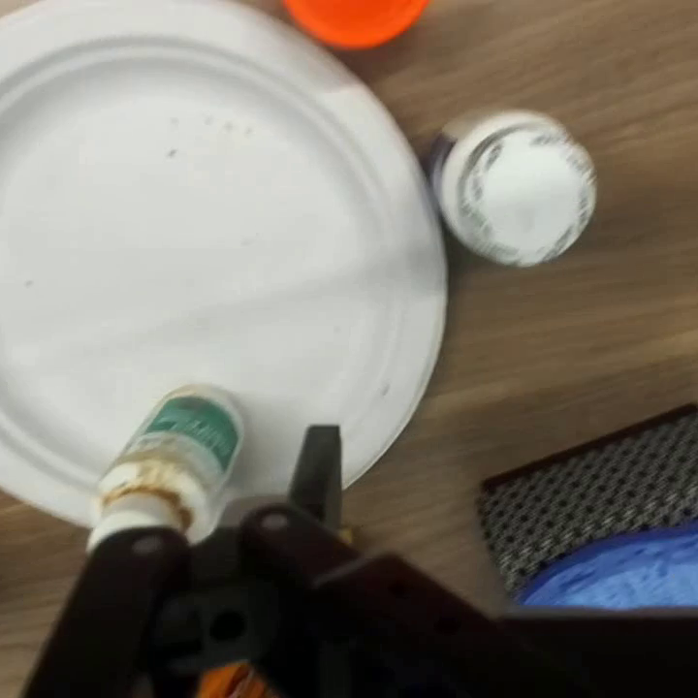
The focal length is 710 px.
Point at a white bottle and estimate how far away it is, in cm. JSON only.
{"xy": [160, 486], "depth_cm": 25.2}
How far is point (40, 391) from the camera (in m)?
0.31
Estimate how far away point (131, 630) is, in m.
0.09
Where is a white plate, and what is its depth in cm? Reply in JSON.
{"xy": [151, 229], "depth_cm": 28.8}
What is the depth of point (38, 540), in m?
0.34
